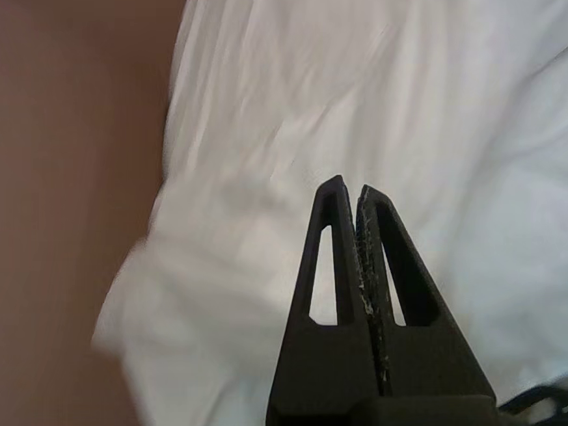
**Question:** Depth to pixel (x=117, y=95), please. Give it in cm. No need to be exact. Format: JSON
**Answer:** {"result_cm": 232}

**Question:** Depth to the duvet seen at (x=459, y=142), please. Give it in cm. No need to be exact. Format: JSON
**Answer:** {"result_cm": 44}

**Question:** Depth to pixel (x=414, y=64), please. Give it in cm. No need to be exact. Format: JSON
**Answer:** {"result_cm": 48}

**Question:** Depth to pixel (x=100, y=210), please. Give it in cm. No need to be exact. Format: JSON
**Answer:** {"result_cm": 182}

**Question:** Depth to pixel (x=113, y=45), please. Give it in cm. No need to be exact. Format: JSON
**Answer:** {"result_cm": 238}

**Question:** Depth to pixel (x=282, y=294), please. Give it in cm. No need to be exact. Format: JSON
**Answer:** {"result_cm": 43}

